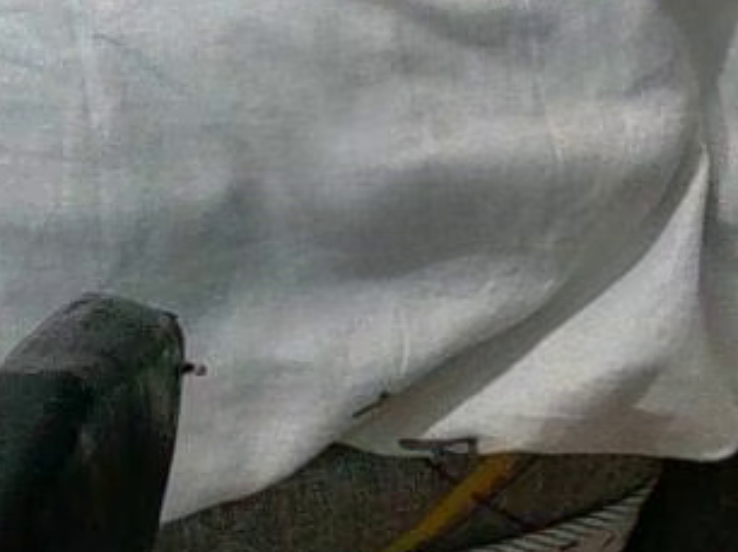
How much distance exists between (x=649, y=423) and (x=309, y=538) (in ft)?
0.365

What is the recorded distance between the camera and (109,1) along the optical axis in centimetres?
23.0

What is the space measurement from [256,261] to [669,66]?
0.386 ft

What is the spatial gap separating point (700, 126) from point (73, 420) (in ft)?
0.730

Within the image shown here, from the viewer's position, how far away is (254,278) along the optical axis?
250 millimetres

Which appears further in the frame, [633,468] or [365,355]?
[633,468]

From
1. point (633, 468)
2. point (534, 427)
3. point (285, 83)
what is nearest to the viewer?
point (285, 83)

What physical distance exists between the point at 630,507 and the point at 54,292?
23.5 centimetres

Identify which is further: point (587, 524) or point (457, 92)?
point (587, 524)

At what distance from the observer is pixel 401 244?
0.255 metres

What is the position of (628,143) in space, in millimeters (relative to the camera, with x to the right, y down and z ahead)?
(68, -35, 255)

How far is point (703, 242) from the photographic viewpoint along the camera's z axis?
0.267m

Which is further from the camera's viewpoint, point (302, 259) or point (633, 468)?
point (633, 468)

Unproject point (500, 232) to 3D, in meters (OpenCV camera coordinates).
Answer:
(0.035, -0.012, 0.258)

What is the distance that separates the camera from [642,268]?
0.879 feet

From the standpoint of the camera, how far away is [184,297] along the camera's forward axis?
24.7 centimetres

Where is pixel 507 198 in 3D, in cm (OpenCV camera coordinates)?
(3.6, -2.0, 25.5)

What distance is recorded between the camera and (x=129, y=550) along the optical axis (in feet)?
0.289

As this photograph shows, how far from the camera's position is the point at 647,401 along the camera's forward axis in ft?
0.900

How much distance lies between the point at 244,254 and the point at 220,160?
25 mm

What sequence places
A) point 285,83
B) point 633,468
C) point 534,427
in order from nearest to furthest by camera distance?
point 285,83 < point 534,427 < point 633,468

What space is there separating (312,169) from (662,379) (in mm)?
114

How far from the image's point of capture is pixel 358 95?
240 millimetres
